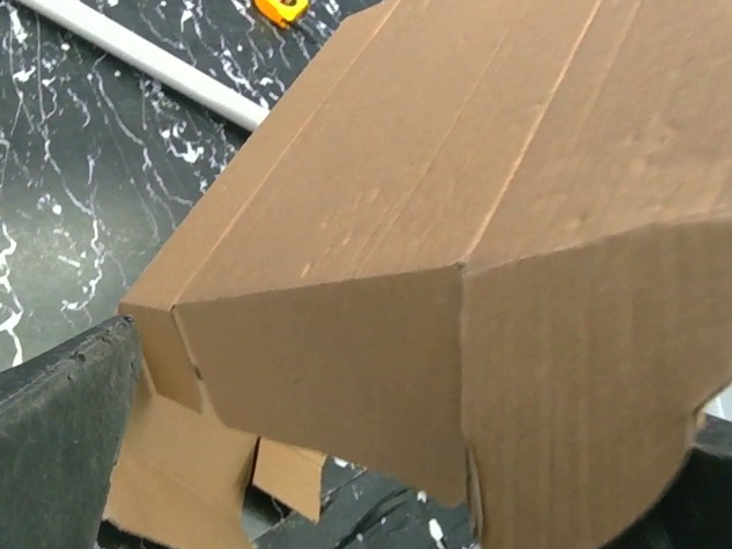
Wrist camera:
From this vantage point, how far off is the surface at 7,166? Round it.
approximately 42 centimeters

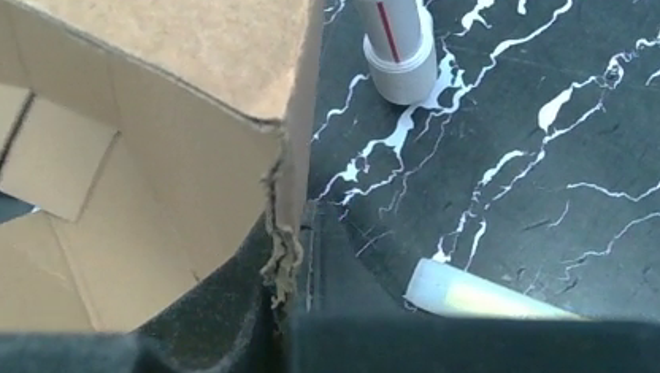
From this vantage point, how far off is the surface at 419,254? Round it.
approximately 35 centimeters

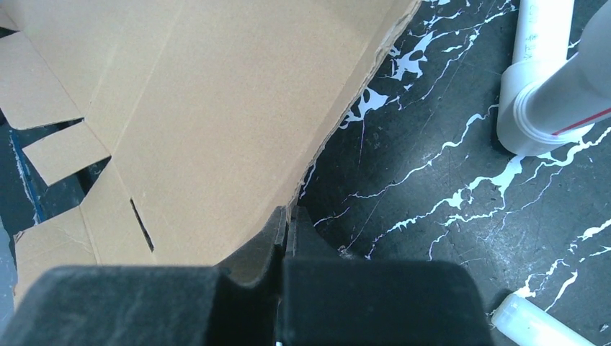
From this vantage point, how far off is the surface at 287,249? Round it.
approximately 9 centimeters

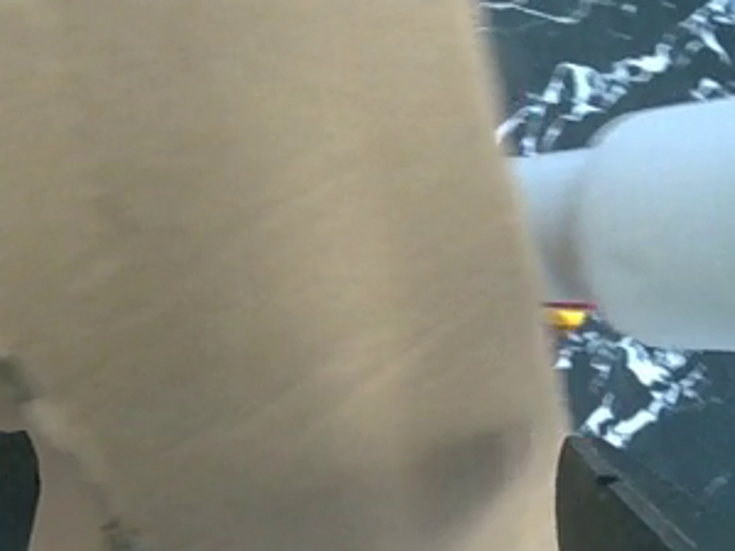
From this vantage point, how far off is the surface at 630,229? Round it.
approximately 14 centimeters

